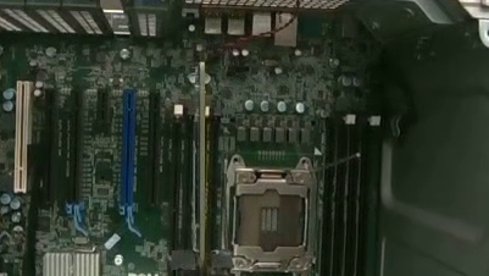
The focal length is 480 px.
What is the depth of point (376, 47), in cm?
39.6
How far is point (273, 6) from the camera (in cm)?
35.2
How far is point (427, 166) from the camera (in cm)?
33.3
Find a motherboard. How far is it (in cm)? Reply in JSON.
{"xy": [101, 163], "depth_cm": 38.5}
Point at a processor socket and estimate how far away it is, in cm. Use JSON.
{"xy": [270, 199], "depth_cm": 38.9}
